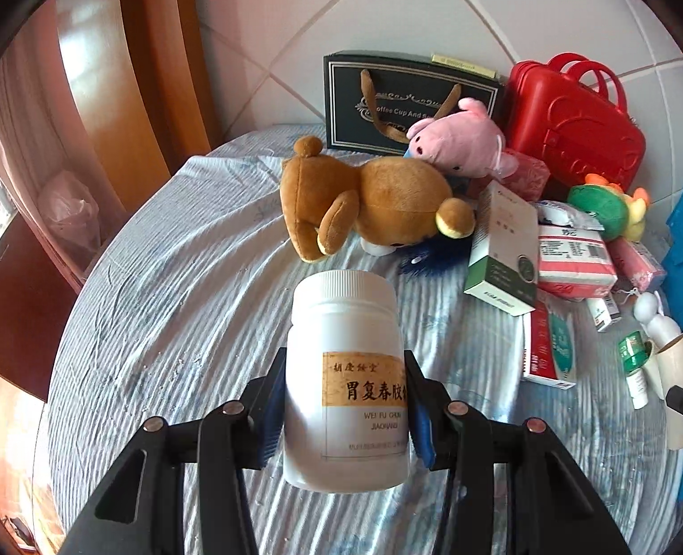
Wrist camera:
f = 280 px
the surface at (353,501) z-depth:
16.1 cm
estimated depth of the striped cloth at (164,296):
28.3 cm
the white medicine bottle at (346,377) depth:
8.6 cm
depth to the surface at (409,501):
16.1 cm
